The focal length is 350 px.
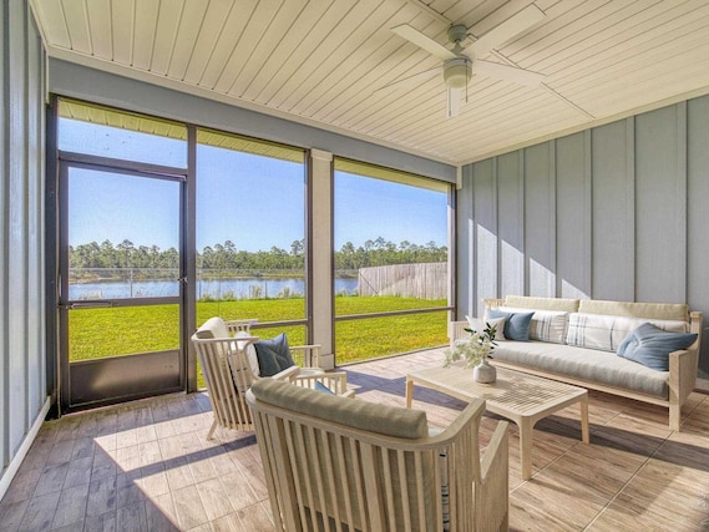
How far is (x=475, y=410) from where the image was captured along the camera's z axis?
3.61 ft

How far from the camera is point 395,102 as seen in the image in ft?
12.1

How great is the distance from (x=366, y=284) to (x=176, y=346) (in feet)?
7.89

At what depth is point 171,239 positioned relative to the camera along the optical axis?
11.7ft

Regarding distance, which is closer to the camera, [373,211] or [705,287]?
[705,287]

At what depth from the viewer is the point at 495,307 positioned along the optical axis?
4726mm

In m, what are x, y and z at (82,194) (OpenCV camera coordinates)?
(-2.38, -0.62, 3.18)

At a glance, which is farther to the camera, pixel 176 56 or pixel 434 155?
pixel 434 155

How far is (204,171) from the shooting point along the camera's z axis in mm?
3724

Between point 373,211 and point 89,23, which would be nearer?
point 89,23

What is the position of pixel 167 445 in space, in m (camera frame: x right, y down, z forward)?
(-1.32, 1.27, 2.54)

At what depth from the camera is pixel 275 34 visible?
262 cm

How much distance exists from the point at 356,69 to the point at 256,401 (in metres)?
2.92

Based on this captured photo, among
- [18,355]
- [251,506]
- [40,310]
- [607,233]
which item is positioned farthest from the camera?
[607,233]

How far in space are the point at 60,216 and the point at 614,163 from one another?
5618 mm

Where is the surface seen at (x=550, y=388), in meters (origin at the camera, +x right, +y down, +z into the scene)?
(1.45, 0.90, 2.53)

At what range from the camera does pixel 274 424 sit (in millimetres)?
1105

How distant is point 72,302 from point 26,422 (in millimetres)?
1035

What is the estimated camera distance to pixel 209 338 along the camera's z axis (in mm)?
2399

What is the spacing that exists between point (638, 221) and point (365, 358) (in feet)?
11.9

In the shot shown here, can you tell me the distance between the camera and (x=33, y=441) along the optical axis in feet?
8.42

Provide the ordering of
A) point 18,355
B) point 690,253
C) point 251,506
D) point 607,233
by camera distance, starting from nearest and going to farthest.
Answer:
1. point 251,506
2. point 18,355
3. point 690,253
4. point 607,233

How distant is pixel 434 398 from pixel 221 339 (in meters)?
2.09
